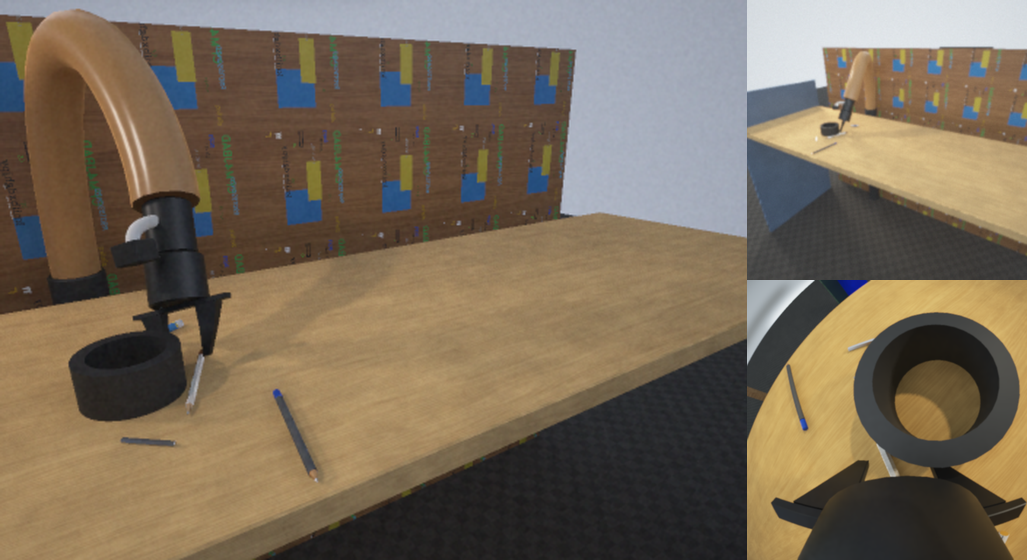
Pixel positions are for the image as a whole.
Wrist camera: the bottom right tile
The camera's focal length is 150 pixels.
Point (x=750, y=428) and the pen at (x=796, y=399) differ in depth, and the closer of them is the pen at (x=796, y=399).
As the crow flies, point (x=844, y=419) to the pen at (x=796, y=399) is 9 cm.
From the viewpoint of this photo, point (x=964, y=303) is 13 cm away.
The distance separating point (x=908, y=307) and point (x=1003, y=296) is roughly 14 cm.
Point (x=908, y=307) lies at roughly 15 cm from the camera.
